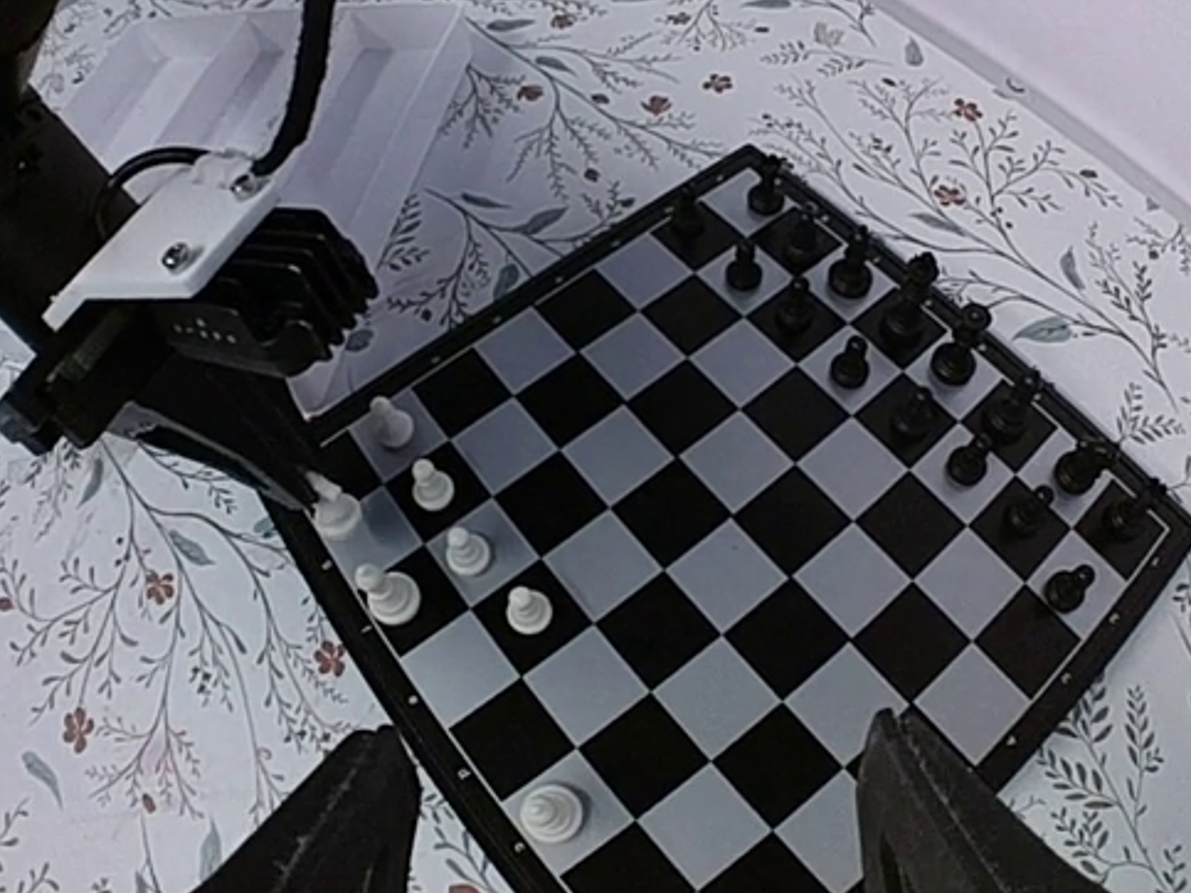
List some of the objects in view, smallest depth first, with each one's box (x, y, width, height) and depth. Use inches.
1. black chess piece: [1043, 565, 52, 49]; 10.4 in
2. black chess piece: [1004, 486, 51, 52]; 11.2 in
3. black chess piece: [1055, 439, 62, 57]; 11.4 in
4. black chess piece: [947, 437, 44, 49]; 11.7 in
5. black chess piece: [890, 387, 47, 57]; 12.0 in
6. black chess piece: [984, 372, 59, 72]; 12.1 in
7. black chess piece: [930, 303, 61, 84]; 12.7 in
8. black chess piece: [831, 335, 39, 55]; 12.8 in
9. black chess piece: [774, 276, 40, 59]; 13.6 in
10. black chess piece: [829, 227, 44, 74]; 13.7 in
11. black chess piece: [725, 239, 37, 55]; 14.0 in
12. black chess piece: [747, 158, 37, 59]; 14.9 in

